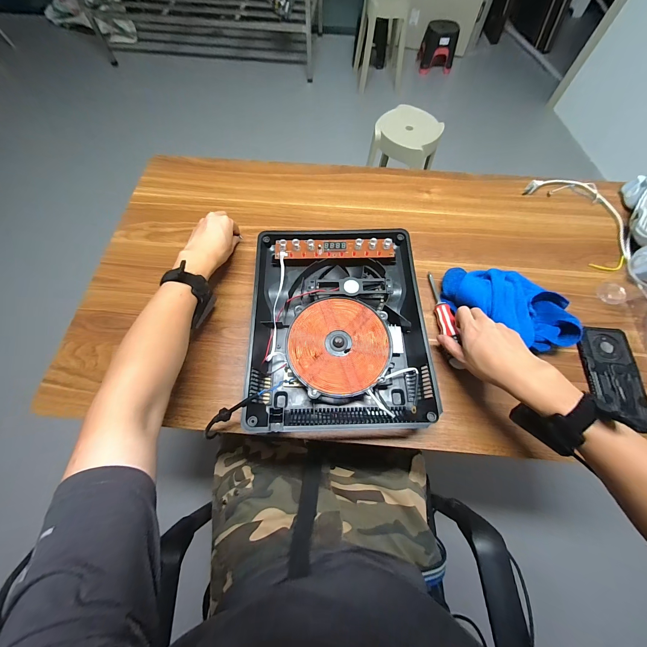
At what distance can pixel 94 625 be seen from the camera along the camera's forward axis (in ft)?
0.606

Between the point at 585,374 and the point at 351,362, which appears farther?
the point at 585,374

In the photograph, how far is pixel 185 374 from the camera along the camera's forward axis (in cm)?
46.3

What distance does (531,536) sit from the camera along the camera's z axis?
1.162 metres

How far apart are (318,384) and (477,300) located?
0.290m

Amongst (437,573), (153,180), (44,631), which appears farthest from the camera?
(153,180)

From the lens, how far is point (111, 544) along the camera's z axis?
8.45 inches

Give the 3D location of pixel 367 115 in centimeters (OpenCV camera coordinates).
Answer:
(33.9, -161.3, 217.2)

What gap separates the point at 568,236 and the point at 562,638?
4.508ft

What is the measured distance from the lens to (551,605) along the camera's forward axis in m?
1.046

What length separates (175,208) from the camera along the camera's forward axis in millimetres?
594

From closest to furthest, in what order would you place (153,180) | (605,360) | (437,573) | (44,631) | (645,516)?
1. (44,631)
2. (645,516)
3. (605,360)
4. (437,573)
5. (153,180)

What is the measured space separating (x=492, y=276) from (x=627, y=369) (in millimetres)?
254

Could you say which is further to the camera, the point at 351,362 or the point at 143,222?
the point at 143,222

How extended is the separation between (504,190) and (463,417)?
51.5cm

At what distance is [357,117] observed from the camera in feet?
7.185

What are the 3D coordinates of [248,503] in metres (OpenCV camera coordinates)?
(-0.141, 0.340, 0.530)

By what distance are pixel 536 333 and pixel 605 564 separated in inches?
41.43

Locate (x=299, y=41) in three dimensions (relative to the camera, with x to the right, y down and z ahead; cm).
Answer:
(-16.8, -195.0, 194.2)

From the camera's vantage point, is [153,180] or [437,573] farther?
[153,180]

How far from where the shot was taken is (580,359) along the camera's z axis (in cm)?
46.8

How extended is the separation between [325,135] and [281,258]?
7.595 ft

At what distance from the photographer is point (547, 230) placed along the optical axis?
58.4 centimetres
